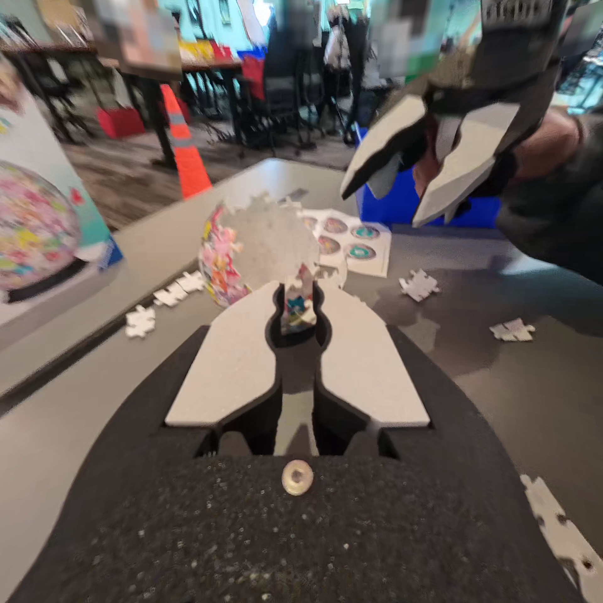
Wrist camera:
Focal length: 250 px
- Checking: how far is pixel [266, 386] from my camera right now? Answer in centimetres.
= 7.1
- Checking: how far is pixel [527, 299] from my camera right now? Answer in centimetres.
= 29.3
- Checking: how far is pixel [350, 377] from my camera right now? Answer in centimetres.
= 7.4
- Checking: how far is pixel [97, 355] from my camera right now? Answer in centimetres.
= 23.6
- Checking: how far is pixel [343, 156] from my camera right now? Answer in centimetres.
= 281.2
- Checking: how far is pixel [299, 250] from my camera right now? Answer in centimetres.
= 21.6
